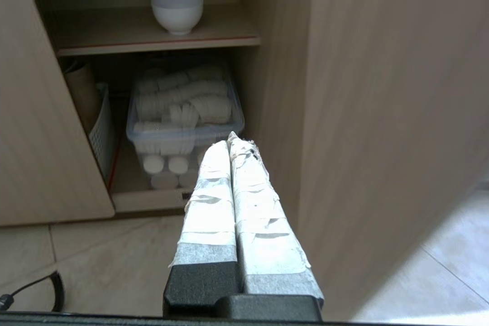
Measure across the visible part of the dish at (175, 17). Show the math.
True span ≈ 9.7 cm
Edges: (155, 17), (200, 17)
Span in pixels = 200 - 155 = 45 px
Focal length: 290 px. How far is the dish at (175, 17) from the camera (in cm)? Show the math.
Depth = focal length · true span / span in pixels = 290 · 9.7 / 45 = 62.5 cm
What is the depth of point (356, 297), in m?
0.383
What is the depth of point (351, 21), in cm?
31.3
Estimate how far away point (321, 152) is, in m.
0.421
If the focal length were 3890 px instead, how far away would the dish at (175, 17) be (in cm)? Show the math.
Depth = focal length · true span / span in pixels = 3890 · 9.7 / 45 = 838.5 cm
